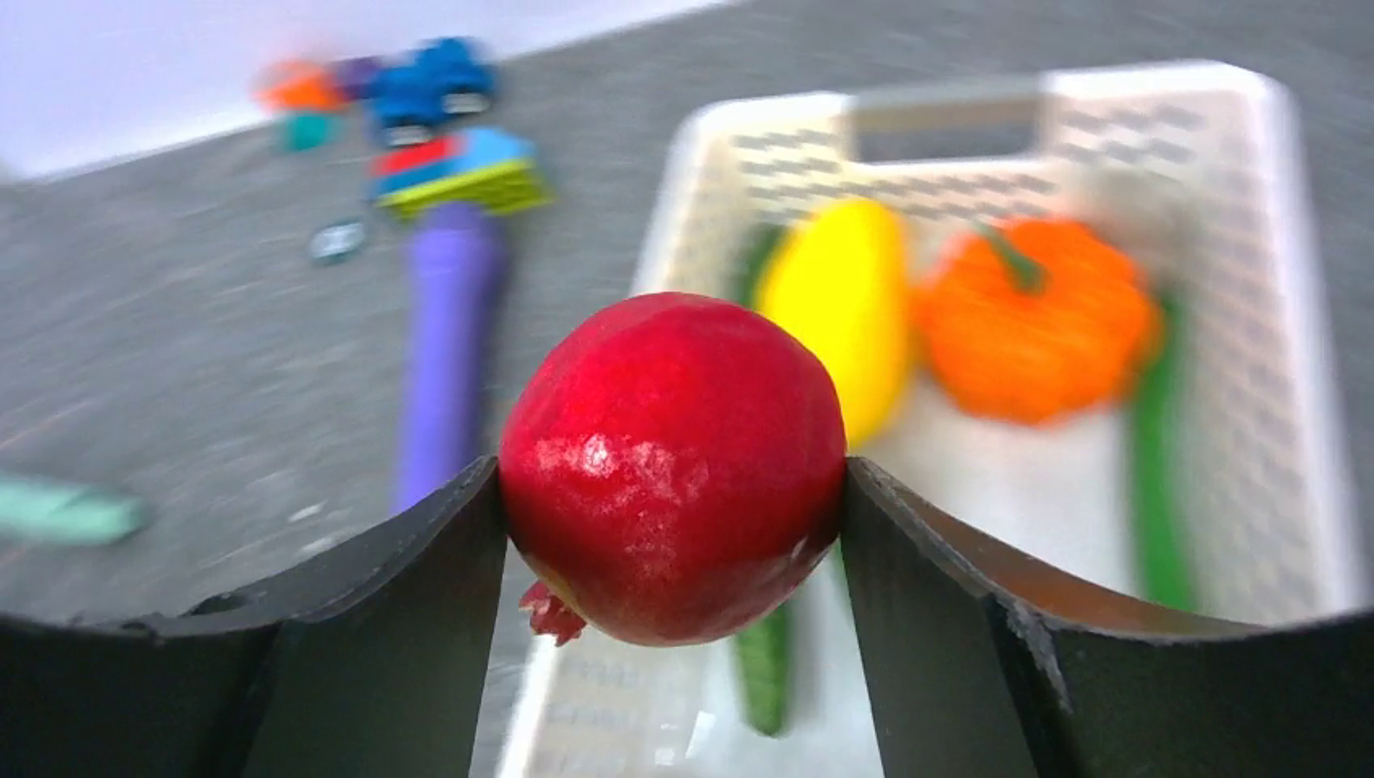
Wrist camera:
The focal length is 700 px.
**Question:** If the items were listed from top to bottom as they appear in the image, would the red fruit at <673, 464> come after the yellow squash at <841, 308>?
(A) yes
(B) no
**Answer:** A

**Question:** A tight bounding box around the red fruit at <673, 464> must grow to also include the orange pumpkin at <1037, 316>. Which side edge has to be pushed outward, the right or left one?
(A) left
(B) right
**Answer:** B

